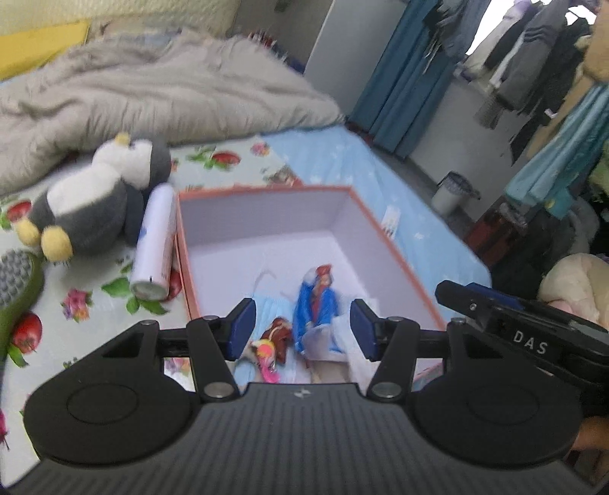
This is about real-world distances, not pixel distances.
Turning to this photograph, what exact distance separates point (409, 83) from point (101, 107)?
2.14 m

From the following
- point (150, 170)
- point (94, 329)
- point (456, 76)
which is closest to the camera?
point (94, 329)

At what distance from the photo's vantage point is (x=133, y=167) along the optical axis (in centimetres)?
40.1

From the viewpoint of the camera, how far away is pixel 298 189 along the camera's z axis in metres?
0.47

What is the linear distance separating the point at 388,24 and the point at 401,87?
0.55 m

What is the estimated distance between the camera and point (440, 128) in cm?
203.0

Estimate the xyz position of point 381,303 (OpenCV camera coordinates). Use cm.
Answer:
(13.5, 11.1, 47.1)

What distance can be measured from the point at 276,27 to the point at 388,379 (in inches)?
91.85

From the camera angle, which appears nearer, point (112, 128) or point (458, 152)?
point (112, 128)

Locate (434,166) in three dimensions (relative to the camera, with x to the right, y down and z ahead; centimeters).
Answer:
(111.2, -61.4, 218.2)

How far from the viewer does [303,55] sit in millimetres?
1684

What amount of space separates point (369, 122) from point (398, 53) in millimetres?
705

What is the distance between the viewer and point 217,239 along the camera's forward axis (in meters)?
0.47

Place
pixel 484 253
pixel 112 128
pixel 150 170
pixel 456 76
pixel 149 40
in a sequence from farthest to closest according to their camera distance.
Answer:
pixel 456 76 > pixel 484 253 > pixel 149 40 > pixel 112 128 > pixel 150 170

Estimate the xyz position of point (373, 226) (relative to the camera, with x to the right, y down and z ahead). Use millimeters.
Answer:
(118, -21, 469)

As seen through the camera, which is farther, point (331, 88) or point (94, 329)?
point (331, 88)

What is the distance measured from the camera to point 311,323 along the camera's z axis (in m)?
0.38

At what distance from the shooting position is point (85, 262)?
14.09 inches

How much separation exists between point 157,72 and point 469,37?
1.35 m

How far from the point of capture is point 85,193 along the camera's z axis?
319 mm

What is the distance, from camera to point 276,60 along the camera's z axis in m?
1.06

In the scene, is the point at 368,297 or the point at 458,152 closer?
the point at 368,297

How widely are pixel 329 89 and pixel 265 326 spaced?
6.811 feet
